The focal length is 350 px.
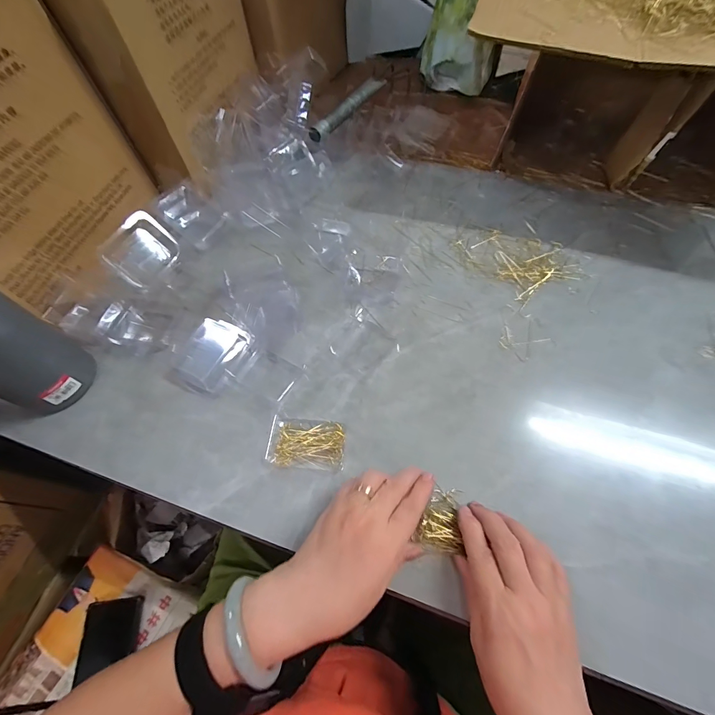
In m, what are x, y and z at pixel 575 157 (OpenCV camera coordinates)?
(0.392, -0.360, 0.628)

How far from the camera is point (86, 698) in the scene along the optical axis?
0.770ft

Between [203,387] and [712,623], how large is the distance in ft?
1.65

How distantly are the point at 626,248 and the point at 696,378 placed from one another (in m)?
0.20

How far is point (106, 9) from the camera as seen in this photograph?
363 millimetres

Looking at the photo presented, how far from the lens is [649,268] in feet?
1.50

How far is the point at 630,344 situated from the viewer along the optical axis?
0.40m

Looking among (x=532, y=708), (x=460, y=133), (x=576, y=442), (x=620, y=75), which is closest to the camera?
(x=532, y=708)

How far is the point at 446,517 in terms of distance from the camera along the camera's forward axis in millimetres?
318

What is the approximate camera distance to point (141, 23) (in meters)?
0.40

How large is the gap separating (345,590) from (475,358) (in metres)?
0.27

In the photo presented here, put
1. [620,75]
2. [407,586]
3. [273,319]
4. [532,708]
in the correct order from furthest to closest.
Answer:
[620,75] > [273,319] > [407,586] > [532,708]

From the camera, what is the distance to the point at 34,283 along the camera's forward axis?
1.343 ft

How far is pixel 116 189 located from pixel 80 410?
308 millimetres

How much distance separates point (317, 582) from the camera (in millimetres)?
250

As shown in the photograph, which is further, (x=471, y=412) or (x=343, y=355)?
(x=343, y=355)

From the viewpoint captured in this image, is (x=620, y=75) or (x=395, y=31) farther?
(x=395, y=31)

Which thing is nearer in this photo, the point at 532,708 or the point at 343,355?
the point at 532,708

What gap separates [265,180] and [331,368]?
0.33 m

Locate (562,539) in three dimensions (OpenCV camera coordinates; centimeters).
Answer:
(18.6, 16.6, 31.8)

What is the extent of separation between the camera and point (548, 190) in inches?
21.38

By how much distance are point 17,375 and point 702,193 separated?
989mm

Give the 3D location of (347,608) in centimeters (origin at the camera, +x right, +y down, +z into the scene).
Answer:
(-0.7, 17.6, 24.5)
